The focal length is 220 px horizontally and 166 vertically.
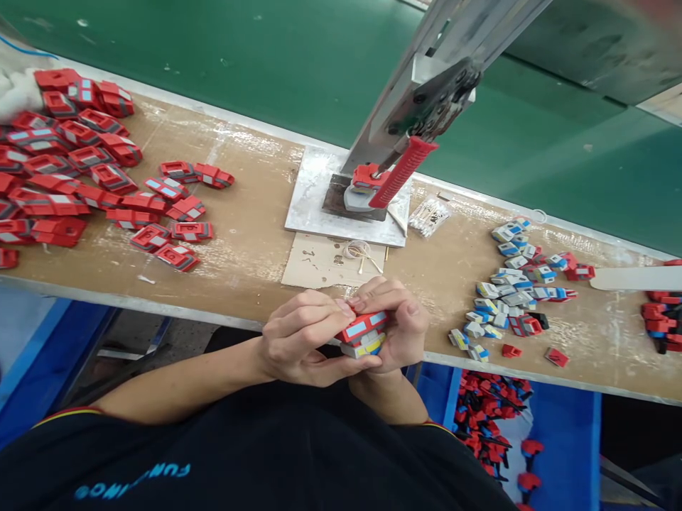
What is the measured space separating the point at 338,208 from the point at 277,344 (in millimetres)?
251

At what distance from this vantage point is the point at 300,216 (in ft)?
1.105

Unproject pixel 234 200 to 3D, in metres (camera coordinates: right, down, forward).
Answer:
(-0.165, -0.113, 0.331)

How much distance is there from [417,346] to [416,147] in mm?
208

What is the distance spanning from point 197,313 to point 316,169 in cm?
34.3

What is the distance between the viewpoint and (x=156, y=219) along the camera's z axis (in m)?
0.285

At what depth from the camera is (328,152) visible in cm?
37.6

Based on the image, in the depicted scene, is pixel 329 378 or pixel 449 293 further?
pixel 449 293

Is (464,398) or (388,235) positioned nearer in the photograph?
(388,235)

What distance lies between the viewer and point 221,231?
0.319 m

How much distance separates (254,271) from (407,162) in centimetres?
25.9

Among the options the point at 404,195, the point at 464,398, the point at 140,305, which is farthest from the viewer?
the point at 464,398

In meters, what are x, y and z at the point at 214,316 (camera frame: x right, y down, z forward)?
(-0.178, 0.114, 0.296)

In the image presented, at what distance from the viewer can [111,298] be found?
0.868 feet

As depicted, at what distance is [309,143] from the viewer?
37.6 centimetres

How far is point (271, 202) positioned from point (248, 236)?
3.19 inches

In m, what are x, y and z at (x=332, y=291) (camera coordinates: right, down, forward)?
(-0.014, 0.073, 0.344)

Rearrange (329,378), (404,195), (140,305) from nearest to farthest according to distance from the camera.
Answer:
(329,378) → (140,305) → (404,195)

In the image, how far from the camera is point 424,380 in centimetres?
57.6

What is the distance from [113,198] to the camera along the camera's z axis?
0.258 meters

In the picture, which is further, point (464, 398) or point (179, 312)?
point (464, 398)

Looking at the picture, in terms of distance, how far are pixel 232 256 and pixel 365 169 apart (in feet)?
0.790

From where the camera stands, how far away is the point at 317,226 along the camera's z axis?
340mm
